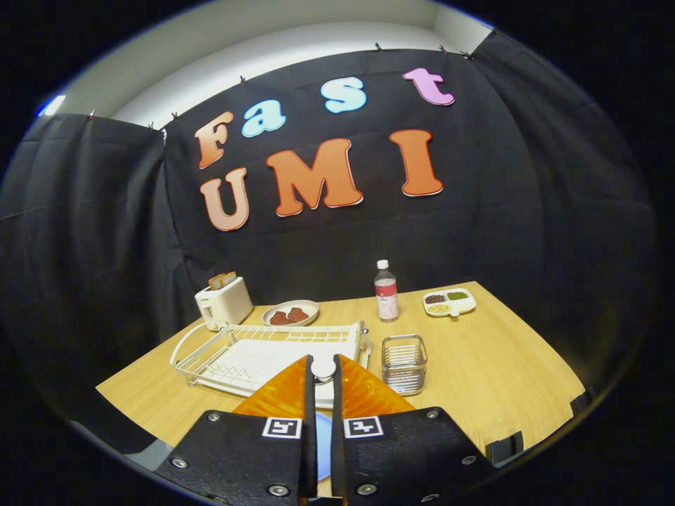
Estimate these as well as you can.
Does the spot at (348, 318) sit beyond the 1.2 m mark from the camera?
no
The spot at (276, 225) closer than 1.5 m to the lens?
yes
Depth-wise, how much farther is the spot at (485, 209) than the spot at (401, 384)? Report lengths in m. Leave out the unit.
0.435
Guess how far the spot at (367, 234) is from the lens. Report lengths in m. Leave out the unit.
0.843
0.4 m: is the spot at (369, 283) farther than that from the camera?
yes
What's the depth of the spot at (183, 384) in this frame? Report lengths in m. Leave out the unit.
0.357
